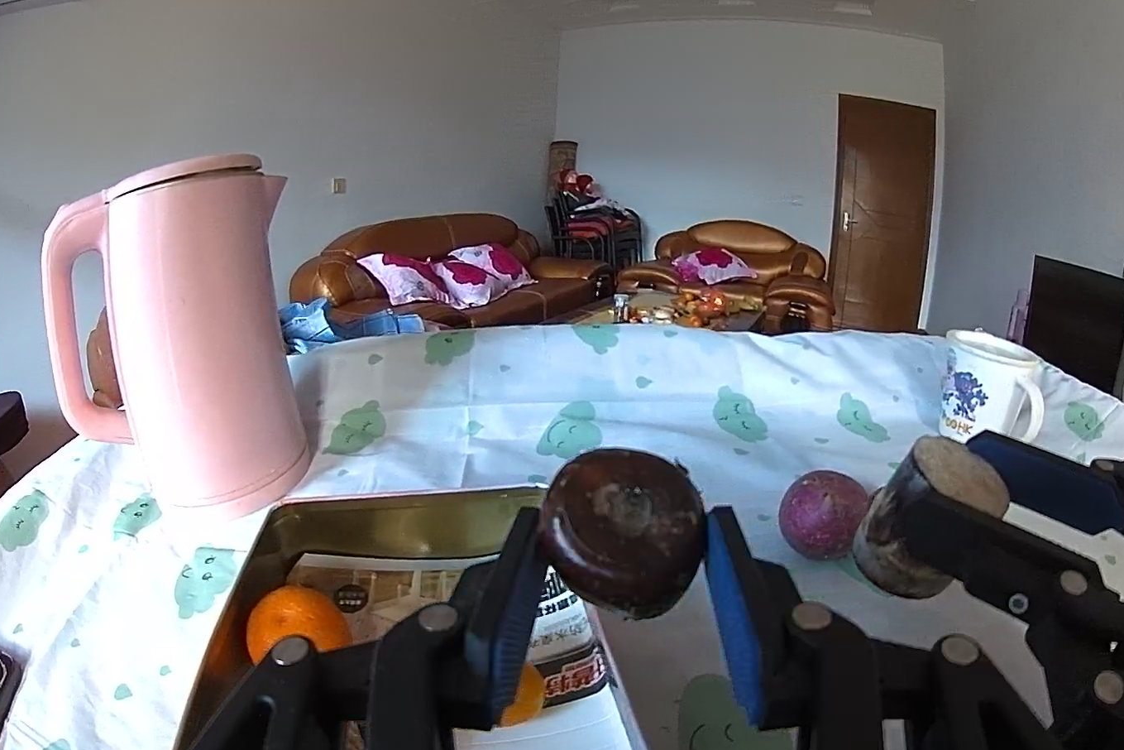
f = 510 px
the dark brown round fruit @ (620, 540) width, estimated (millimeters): 37
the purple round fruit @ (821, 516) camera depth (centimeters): 24.1
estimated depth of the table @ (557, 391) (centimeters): 41.9
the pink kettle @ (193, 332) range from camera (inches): 8.7
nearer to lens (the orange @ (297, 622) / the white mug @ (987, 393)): orange
